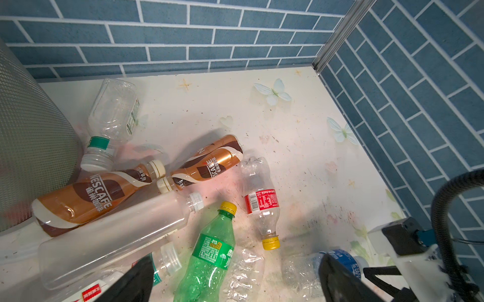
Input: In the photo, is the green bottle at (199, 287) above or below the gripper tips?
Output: Below
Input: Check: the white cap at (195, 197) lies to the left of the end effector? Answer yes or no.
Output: Yes
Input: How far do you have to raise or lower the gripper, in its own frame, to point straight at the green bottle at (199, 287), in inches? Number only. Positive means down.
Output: 6.4
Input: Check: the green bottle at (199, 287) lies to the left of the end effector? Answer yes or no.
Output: Yes
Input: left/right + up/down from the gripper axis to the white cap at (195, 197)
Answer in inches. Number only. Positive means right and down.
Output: [-2.6, 3.5]
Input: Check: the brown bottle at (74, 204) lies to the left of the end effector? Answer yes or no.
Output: Yes
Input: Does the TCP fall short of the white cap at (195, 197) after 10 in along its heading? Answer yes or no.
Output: No
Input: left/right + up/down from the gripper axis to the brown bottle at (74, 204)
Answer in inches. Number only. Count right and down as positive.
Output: [-8.4, 2.3]
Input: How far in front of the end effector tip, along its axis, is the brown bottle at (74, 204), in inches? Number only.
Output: 4.8
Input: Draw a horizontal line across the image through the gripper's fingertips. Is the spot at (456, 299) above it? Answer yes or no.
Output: No
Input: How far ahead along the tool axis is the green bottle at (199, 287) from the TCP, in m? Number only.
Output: 0.079
